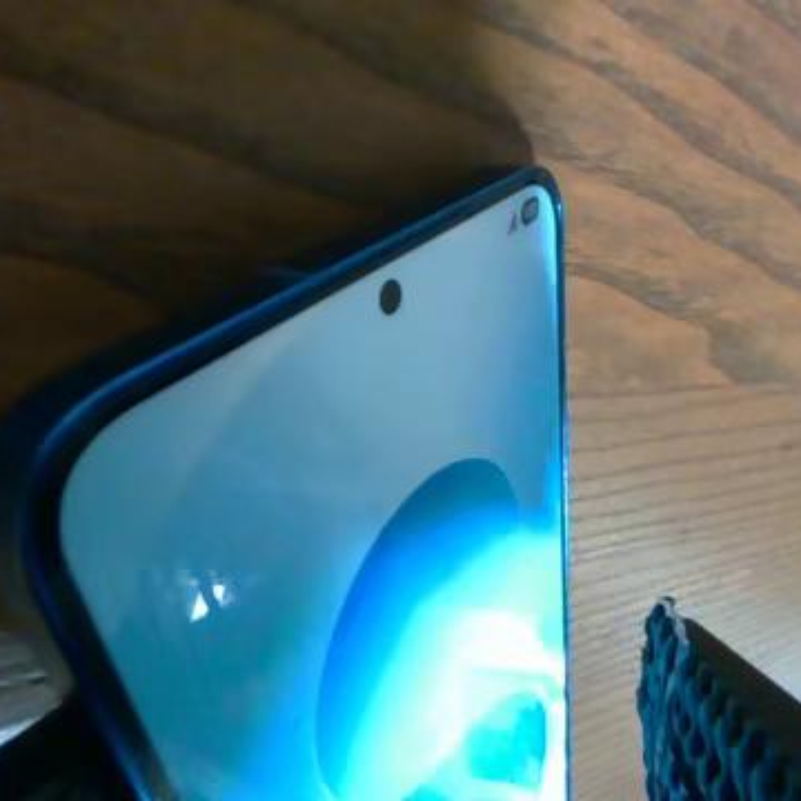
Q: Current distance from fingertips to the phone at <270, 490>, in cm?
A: 3.9
